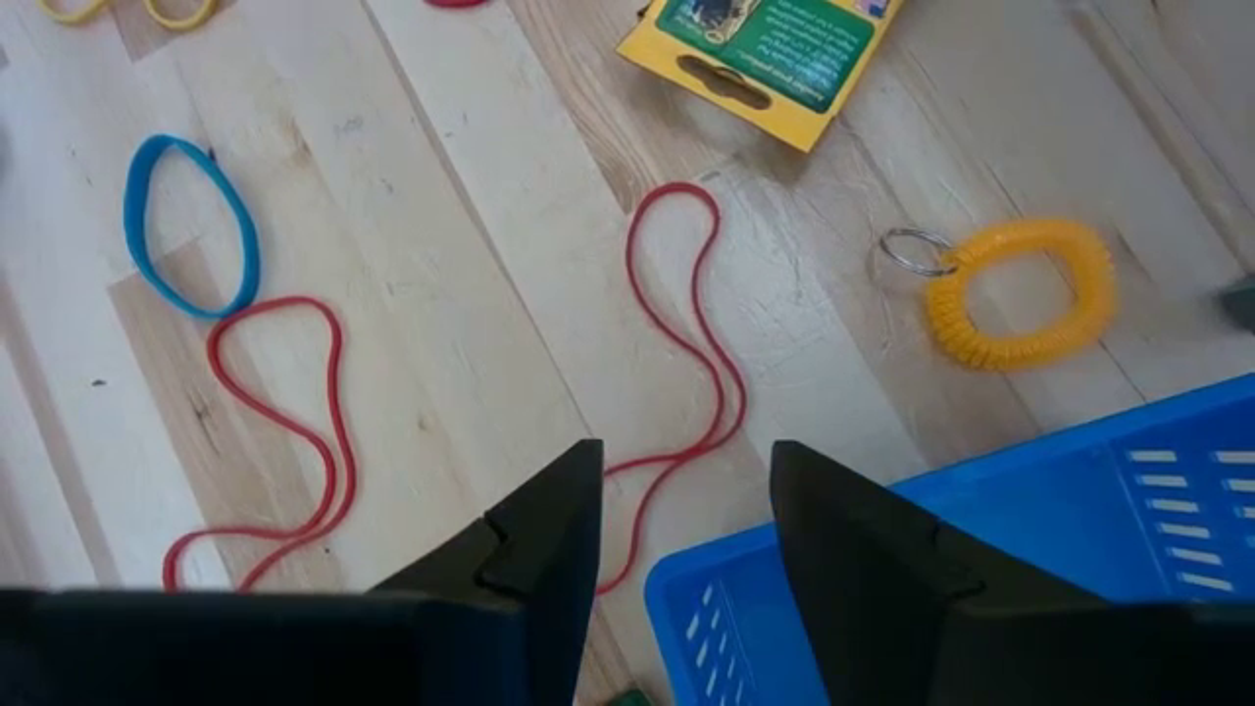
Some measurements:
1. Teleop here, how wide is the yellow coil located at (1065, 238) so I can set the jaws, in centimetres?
around 5.5 cm
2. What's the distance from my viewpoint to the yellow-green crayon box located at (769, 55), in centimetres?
around 20.2 cm
